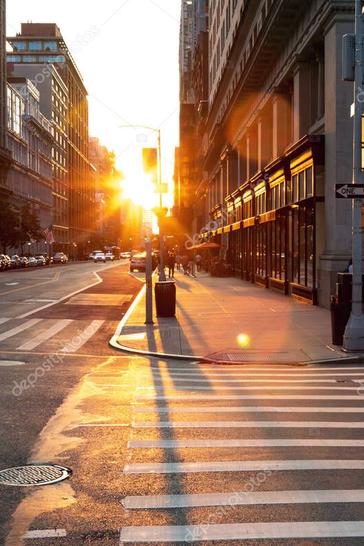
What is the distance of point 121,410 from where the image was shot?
9639mm

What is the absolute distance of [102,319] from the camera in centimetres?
2314

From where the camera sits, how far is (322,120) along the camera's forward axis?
83.1 ft

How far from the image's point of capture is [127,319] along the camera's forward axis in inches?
873

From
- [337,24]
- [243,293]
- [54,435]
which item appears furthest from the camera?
[243,293]

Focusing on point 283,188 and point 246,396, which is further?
point 283,188

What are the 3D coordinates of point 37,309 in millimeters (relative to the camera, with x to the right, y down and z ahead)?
(-5342, 1350, 25871)

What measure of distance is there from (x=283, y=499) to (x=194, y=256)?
224 ft

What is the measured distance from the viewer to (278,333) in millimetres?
18159

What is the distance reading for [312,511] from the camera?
573cm

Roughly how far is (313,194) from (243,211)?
75.6 feet

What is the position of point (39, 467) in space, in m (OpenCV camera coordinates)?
(-1.42, 1.94, 7.02)

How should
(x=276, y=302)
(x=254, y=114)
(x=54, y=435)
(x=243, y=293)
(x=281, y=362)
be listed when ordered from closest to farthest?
(x=54, y=435) → (x=281, y=362) → (x=276, y=302) → (x=243, y=293) → (x=254, y=114)

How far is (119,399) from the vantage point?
10406 mm

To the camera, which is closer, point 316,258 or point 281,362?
point 281,362

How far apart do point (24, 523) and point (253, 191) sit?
37.6 metres

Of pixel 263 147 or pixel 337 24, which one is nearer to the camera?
pixel 337 24

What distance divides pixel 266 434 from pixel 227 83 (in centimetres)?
5528

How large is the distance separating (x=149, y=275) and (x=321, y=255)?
678cm

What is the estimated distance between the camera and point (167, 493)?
6239mm

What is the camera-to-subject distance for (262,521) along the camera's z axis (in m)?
5.53

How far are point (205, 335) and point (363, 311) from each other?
22.5 feet

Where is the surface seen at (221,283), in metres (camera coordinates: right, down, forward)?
(2.49, 0.66, 43.68)
